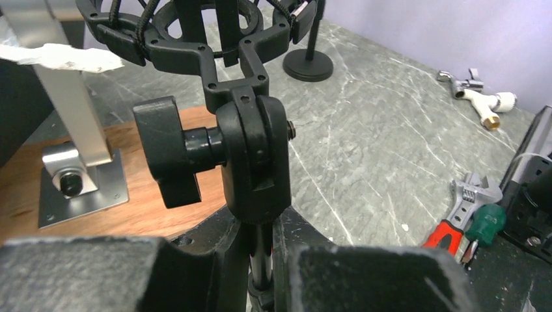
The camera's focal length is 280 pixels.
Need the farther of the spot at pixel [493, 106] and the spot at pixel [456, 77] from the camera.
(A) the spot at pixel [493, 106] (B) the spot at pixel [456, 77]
B
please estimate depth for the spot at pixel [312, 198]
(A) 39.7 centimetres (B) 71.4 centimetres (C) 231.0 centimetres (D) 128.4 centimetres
A
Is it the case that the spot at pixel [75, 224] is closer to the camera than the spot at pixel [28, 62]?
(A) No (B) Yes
A
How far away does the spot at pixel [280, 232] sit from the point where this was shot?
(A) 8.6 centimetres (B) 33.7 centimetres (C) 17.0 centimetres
A
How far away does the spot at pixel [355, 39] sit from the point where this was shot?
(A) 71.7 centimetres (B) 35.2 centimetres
A
